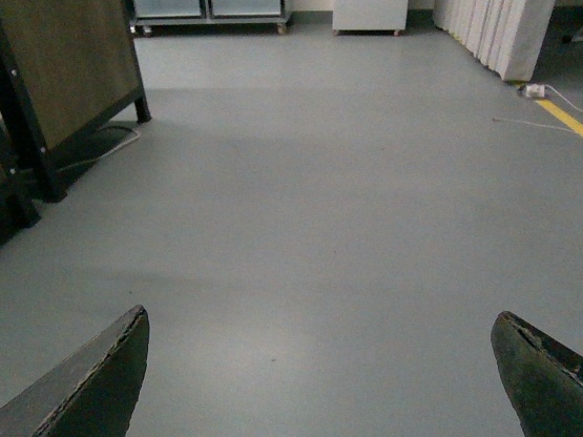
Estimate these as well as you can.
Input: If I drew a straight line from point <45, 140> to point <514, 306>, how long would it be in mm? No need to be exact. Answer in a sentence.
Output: It comes to 1186 mm.
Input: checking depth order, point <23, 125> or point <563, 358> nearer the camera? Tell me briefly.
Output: Point <563, 358>, it seems.
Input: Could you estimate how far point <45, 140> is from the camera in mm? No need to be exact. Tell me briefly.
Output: Around 1100 mm.
